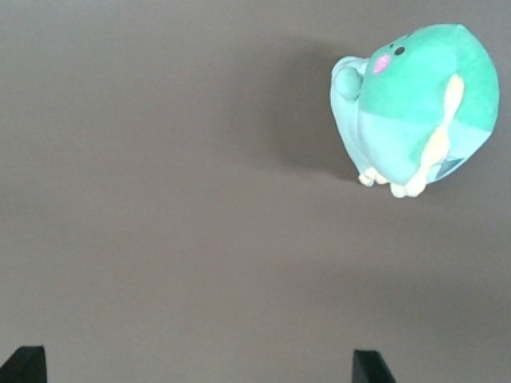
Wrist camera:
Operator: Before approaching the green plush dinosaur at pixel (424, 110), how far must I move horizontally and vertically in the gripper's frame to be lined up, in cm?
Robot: Right: 14.7 centimeters, up: 7.9 centimeters
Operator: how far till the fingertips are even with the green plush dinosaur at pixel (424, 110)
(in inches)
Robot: 8.7 inches
